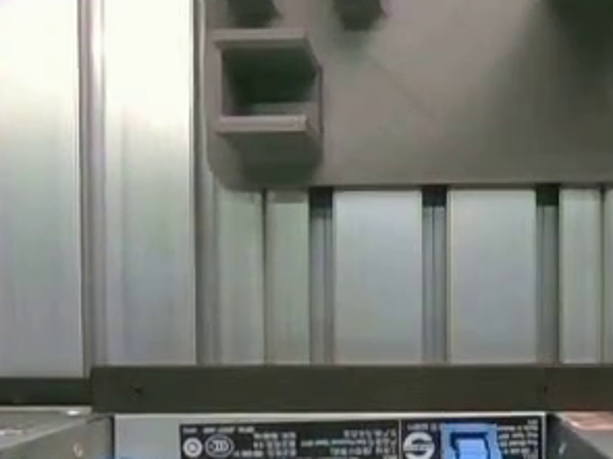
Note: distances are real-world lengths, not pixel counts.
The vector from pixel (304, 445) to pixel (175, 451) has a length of 0.04 metres.
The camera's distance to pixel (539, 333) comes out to 0.28 metres.
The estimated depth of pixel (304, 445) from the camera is 0.27 metres.
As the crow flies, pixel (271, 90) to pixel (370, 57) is 0.04 metres.
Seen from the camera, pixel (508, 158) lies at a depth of 0.28 metres.
